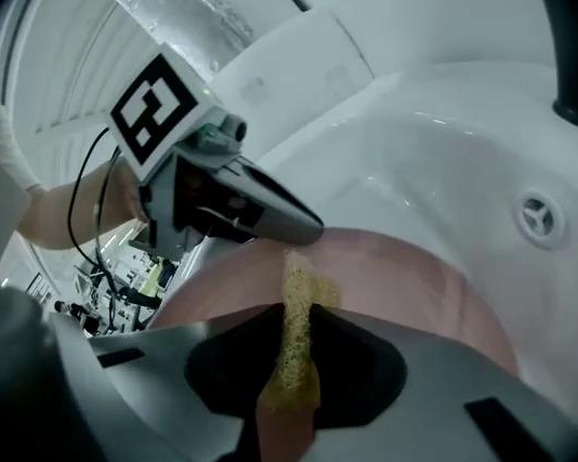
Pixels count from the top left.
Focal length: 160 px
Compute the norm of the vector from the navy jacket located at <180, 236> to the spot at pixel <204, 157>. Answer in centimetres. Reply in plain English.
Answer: I can't tell, because I don't see any navy jacket.
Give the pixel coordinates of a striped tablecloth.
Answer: I don't see any striped tablecloth in this image.
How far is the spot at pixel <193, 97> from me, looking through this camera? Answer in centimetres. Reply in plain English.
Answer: Looking through the camera, the spot at pixel <193, 97> is about 6.2 centimetres away.
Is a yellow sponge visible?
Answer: yep
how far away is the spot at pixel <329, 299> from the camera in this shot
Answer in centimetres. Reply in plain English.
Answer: The camera is separated from the spot at pixel <329, 299> by 10.7 centimetres.
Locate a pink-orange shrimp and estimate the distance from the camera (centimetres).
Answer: I'd need a view that shows the pink-orange shrimp, and this one doesn't.
